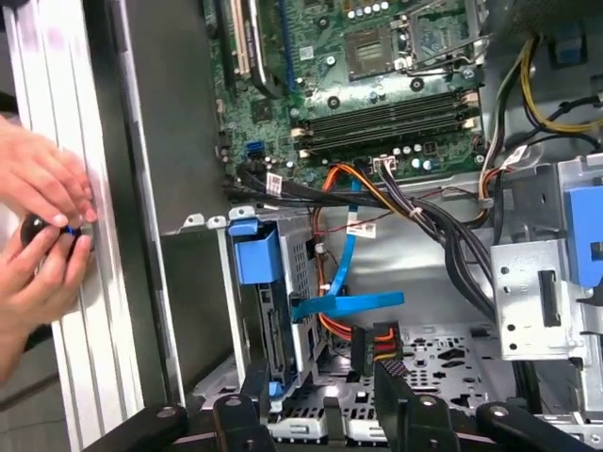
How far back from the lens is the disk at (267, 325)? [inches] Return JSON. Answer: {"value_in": 9.3}
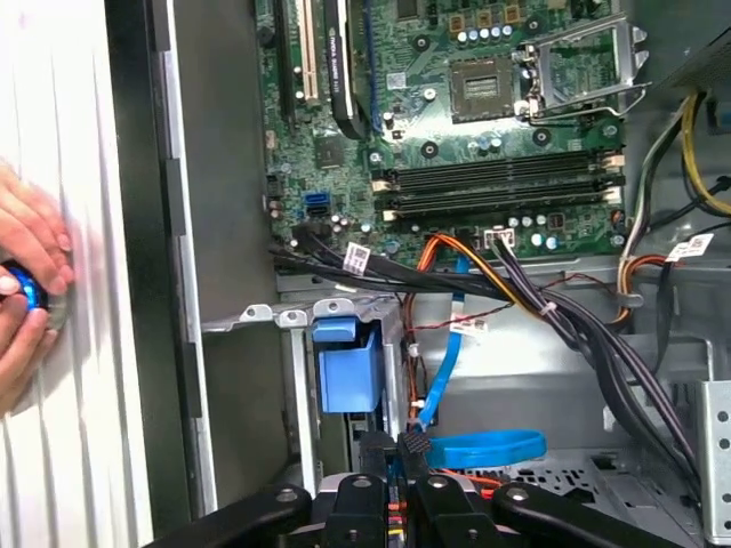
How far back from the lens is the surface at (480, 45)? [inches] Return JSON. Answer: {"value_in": 12.1}
